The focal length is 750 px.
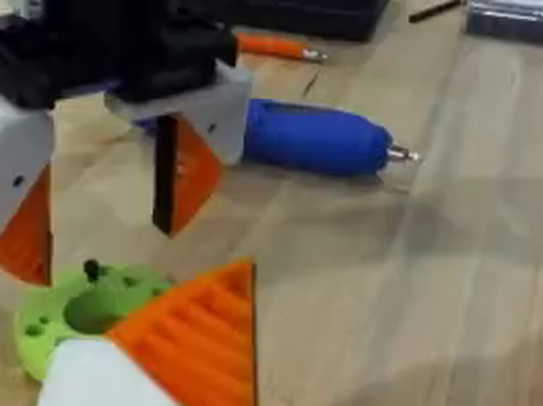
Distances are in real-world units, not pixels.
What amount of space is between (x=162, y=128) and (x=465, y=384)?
20.4 cm

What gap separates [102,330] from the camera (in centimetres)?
40.7

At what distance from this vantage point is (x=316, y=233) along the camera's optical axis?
19.59 inches

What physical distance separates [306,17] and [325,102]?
0.157 meters

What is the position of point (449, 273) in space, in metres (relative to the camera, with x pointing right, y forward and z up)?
(0.110, 0.469, -0.044)

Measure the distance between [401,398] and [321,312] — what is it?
0.245 feet

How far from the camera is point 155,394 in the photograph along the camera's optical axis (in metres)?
0.139

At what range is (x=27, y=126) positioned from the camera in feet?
1.021

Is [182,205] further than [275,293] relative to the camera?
No

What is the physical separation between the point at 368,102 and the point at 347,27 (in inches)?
5.58

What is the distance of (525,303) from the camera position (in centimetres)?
44.8

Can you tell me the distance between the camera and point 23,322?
38.2cm

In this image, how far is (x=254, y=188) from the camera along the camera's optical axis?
0.541m

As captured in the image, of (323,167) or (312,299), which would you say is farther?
(323,167)

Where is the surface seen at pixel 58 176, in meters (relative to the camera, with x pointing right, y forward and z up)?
(-0.153, 0.541, 0.019)

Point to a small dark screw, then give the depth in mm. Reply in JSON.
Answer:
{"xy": [91, 273], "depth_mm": 409}

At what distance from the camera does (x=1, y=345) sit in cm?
39.4

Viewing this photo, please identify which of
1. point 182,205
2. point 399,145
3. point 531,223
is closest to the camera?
point 182,205
